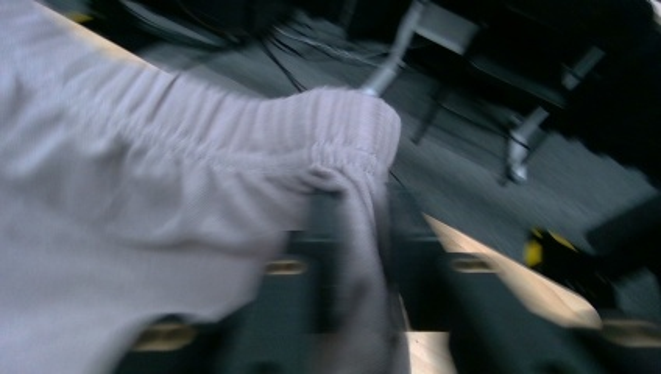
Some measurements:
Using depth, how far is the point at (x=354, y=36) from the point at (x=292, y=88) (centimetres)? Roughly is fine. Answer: roughly 66cm
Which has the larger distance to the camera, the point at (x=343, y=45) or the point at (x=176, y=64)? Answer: The point at (x=343, y=45), by depth.
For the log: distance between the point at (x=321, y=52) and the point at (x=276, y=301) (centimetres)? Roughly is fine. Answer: 205cm
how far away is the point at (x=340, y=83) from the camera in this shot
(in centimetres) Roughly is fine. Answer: Close to 182cm.
